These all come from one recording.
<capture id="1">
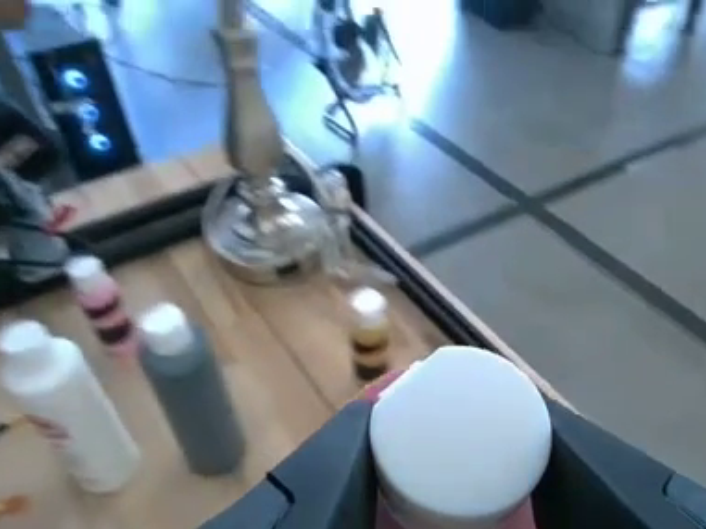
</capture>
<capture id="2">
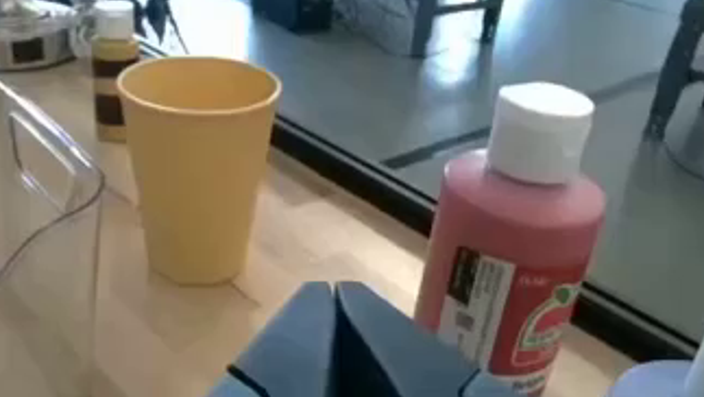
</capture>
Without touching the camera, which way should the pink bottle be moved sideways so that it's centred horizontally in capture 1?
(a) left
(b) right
b
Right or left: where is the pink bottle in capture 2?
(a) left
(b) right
b
